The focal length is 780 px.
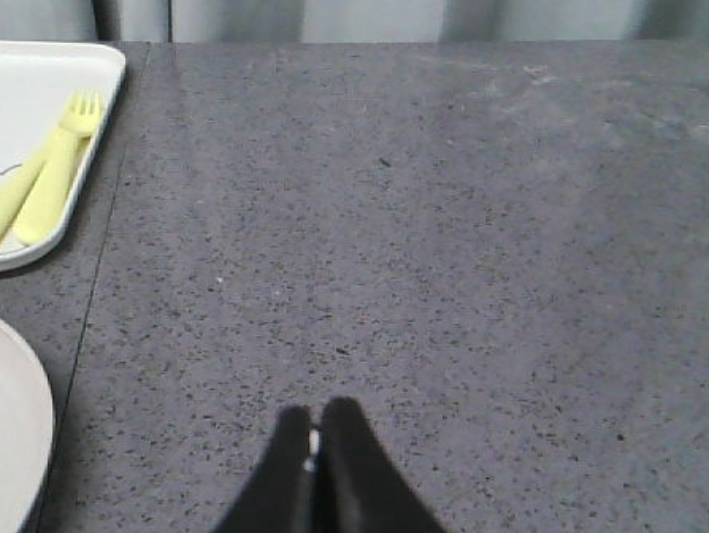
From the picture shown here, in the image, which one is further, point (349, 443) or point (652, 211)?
point (652, 211)

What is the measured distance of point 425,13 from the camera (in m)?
0.67

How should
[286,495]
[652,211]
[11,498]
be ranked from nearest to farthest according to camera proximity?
[286,495], [11,498], [652,211]

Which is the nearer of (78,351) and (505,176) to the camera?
(78,351)

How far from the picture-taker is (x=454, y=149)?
53.6 cm

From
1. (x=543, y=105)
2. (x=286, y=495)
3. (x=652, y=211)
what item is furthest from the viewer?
(x=543, y=105)

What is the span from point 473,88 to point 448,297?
25.6 cm

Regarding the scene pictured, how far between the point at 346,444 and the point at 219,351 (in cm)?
28.2

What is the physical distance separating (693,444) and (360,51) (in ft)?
1.39

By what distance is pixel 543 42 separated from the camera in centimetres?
69.6

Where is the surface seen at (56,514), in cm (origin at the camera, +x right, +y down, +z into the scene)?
(-11.5, 9.6, 30.0)

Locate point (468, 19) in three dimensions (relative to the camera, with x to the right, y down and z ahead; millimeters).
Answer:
(100, -217, 691)

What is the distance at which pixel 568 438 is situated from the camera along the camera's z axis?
0.35 m

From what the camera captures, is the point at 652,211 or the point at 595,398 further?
the point at 652,211

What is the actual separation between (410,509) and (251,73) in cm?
56.2

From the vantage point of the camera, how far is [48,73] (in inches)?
22.66

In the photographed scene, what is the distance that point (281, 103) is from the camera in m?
0.57

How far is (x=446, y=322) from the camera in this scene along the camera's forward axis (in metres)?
0.40

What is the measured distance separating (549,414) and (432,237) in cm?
13.6

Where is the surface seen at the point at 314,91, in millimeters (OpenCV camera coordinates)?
(-30, -134, 592)

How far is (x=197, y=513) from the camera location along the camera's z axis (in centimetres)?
30.5

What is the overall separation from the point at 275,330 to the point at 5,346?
0.405ft

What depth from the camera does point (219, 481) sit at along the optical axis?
0.32m
